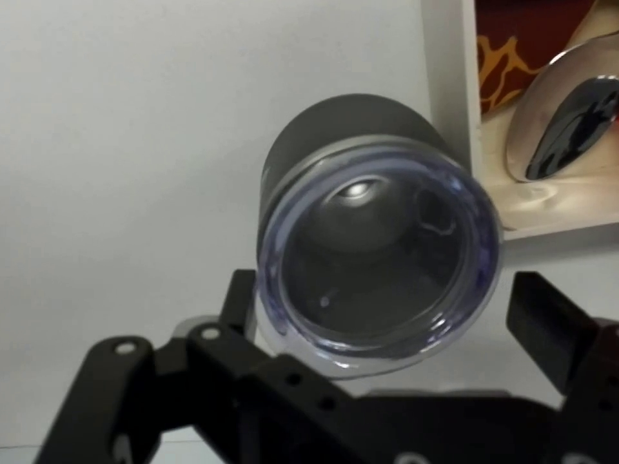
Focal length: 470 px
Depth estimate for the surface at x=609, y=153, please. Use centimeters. 25.4 centimeters
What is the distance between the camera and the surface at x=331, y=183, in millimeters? 146 millimeters
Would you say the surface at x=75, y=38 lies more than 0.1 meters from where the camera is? yes
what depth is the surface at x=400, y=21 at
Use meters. 0.233 meters
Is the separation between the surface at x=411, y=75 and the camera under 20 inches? yes
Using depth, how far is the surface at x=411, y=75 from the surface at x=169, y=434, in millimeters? 294 millimeters
